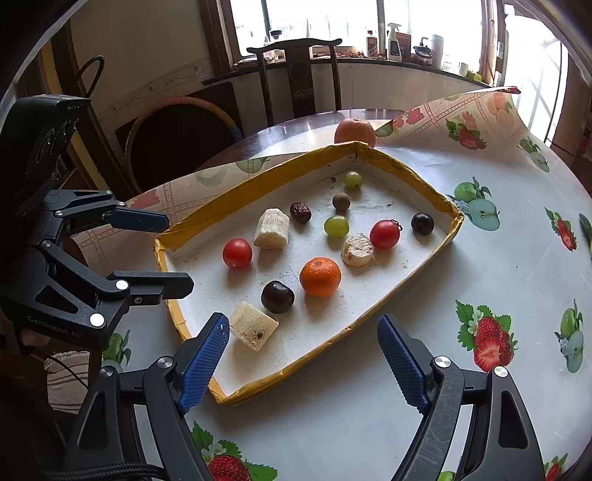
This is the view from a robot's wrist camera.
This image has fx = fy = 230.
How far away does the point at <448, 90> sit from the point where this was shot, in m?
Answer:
0.924
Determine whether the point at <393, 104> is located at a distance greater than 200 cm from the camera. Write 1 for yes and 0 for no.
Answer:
0
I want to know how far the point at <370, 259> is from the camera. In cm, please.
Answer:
21.9
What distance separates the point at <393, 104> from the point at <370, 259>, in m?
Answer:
1.324
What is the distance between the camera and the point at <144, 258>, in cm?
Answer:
26.7
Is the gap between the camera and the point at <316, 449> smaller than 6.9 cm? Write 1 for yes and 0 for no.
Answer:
0
